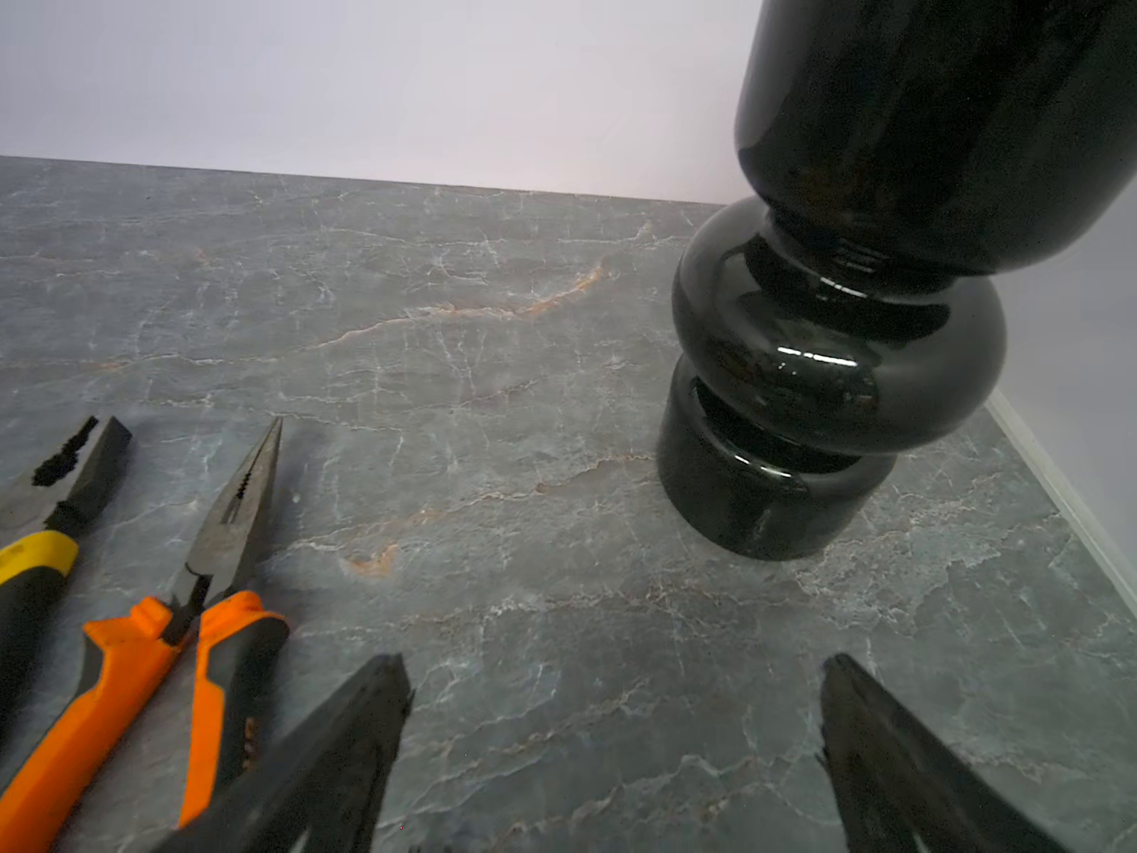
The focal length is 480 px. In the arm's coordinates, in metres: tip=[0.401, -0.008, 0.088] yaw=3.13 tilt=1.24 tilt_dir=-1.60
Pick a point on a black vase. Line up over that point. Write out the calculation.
Black vase: pixel (828, 370)
Where the gripper would land: (594, 768)
Error right in the picture ≈ 0.055 m
Error up in the picture ≈ 0.065 m
Picture right, in the arm's axes = (cos(yaw), sin(yaw)) = (cos(3.13), sin(3.13)) = (-1.000, 0.012)
Picture up, in the arm's axes = (-sin(yaw), cos(yaw)) = (-0.012, -1.000)
Move = error right * picture right + error up * picture up = 0.055 * (-1.000, 0.012) + 0.065 * (-0.012, -1.000) = (-0.056, -0.064) m
Target = tip + move = (0.401, -0.008) + (-0.056, -0.064) = (0.345, -0.072) m
Length of the move = sqrt((-0.056)^2 + (-0.064)^2) = 0.085 m
Lined up before the move (within 0.02 m)? 0.085 >= 0.02, so no
